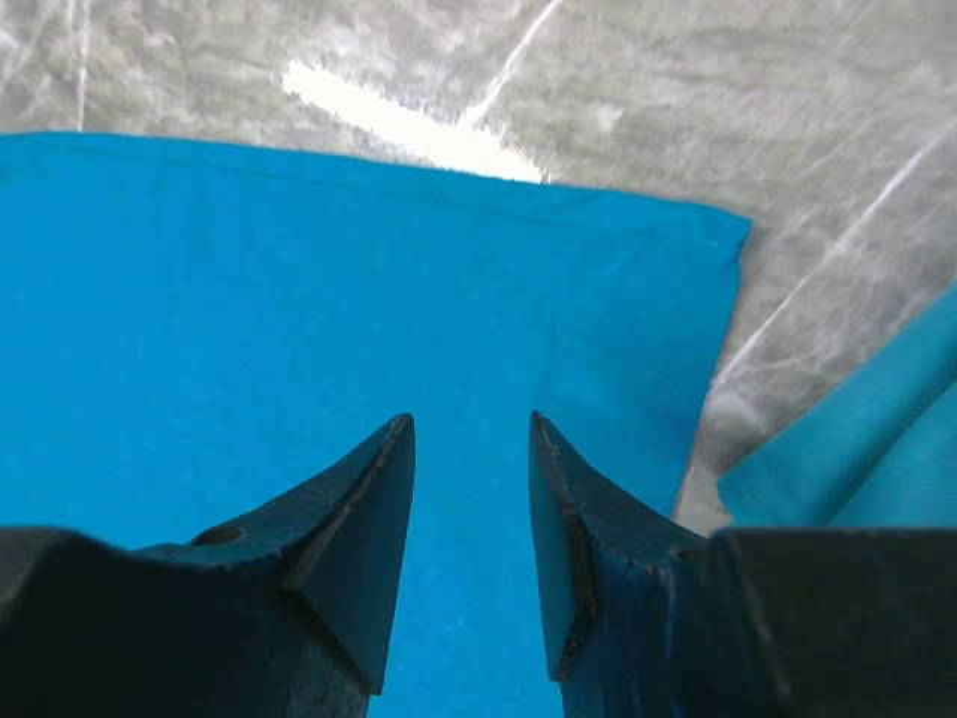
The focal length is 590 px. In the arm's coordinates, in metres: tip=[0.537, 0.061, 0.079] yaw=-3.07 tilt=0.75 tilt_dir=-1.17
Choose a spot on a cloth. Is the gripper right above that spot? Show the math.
Cloth: at (225, 310)
Spot straight below the gripper: (525, 380)
Gap right in the image ≈ -0.125 m
Gap up in the image ≈ 0.021 m
Image right, in the arm's axes = (cos(yaw), sin(yaw)) = (cos(-3.07), sin(-3.07)) = (-0.997, -0.072)
Image up, in the arm's axes = (-sin(yaw), cos(yaw)) = (0.072, -0.997)
Move = gap right × image right + gap up × image up = -0.125 × (-0.997, -0.072) + 0.021 × (0.072, -0.997) = (0.126, -0.012) m
Target = tip + move = (0.537, 0.061) + (0.126, -0.012) = (0.663, 0.049) m
Distance to move = √(0.126² + (-0.012)²) = 0.127 m
Lined up (within 0.02 m)? 0.127 ≥ 0.02, so no
